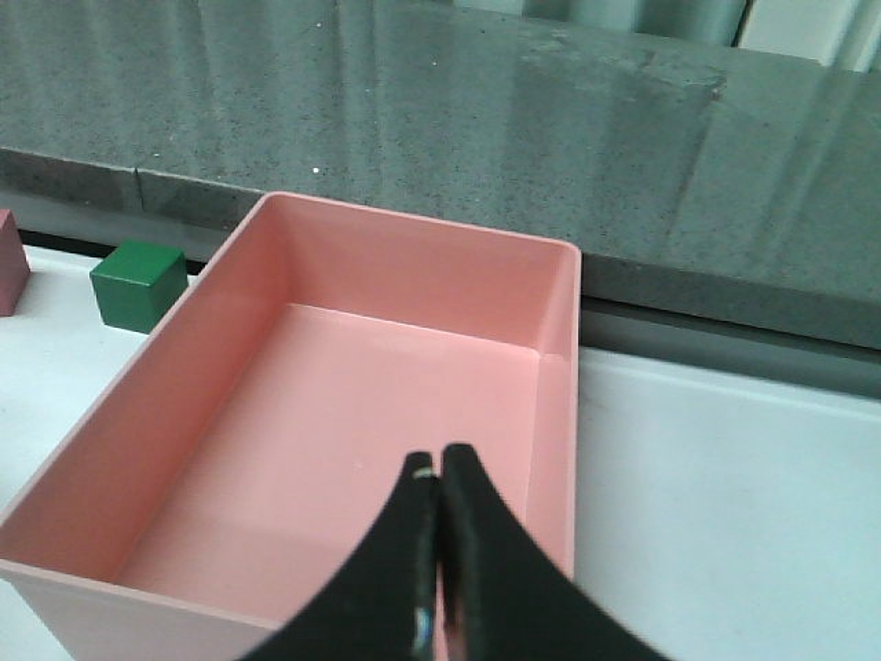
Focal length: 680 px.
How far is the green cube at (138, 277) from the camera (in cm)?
52.4
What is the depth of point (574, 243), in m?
0.516
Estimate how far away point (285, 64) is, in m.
0.740
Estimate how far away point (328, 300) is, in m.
0.558
